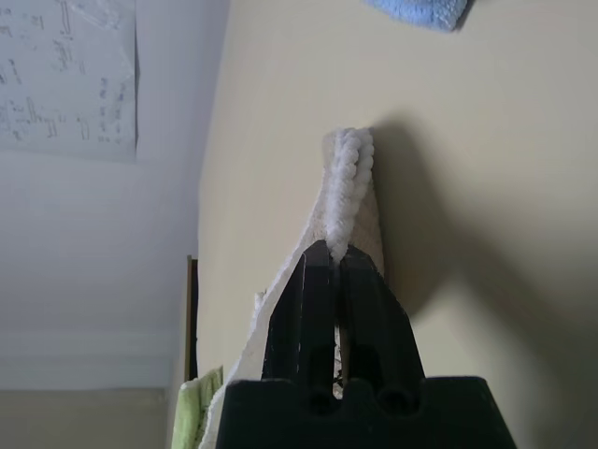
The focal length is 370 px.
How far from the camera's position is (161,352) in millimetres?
2689

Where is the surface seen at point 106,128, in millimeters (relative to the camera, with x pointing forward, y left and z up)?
(1486, 766, 391)

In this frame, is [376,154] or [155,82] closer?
[376,154]

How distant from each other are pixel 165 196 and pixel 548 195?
182.6 cm

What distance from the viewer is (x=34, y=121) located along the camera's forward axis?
1.411 metres

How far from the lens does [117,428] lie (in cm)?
238.5

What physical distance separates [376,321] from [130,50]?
4.863ft

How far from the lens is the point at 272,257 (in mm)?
379

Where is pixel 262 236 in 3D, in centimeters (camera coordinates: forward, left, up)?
(43.3, 3.7, -1.4)

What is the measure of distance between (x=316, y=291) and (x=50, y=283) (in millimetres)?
2427

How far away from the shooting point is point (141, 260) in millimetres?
2075

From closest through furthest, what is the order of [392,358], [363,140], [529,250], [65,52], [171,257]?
1. [392,358]
2. [529,250]
3. [363,140]
4. [65,52]
5. [171,257]

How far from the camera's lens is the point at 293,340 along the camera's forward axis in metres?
0.086

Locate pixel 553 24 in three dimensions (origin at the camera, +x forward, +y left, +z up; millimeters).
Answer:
(111, -80, 61)

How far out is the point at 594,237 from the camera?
9.6 centimetres

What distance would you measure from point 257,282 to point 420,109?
307mm

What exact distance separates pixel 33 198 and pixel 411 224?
1948 mm

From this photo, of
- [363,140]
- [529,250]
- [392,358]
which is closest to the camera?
[392,358]

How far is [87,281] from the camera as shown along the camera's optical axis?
2.108 metres

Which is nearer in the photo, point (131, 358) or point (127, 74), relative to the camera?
point (127, 74)

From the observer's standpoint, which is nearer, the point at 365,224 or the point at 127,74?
the point at 365,224

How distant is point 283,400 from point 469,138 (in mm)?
122

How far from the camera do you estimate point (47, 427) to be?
2.290 meters
